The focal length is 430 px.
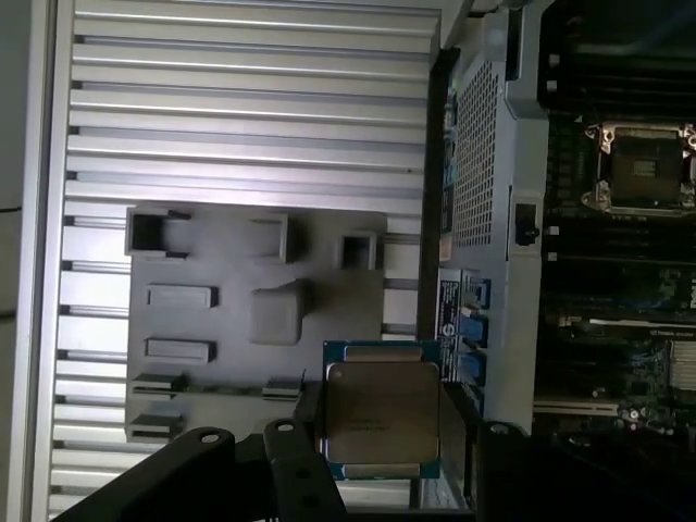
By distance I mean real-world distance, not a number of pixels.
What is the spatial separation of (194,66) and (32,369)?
1.000 ft

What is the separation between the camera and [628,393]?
0.35 metres

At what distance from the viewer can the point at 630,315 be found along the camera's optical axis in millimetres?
289

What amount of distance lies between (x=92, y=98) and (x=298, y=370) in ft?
0.99

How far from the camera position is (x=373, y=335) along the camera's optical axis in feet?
1.23

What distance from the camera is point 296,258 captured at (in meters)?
0.37

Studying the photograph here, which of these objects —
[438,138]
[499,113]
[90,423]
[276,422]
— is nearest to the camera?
[276,422]

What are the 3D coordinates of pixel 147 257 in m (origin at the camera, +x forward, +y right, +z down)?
(0.370, -0.174, -0.008)

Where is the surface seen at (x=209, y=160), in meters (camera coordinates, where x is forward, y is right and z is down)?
(0.377, -0.123, -0.093)

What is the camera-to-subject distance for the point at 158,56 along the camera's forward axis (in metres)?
0.38

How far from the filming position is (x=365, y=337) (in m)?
0.37

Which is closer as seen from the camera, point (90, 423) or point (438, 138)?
point (438, 138)

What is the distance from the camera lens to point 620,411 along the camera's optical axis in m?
0.35

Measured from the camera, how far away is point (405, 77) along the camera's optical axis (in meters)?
0.37

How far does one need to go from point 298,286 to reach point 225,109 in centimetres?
17.9

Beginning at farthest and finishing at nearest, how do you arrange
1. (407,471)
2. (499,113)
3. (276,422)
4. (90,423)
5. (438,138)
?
1. (90,423)
2. (438,138)
3. (499,113)
4. (407,471)
5. (276,422)

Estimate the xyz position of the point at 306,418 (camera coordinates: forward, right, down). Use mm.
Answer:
(123, -12, 44)

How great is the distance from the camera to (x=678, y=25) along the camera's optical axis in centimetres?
31.1

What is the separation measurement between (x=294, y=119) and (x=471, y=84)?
0.16 m

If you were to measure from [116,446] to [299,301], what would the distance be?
0.27m

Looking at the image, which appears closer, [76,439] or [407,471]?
[407,471]

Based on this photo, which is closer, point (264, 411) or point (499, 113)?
point (499, 113)

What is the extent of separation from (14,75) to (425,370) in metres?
0.44
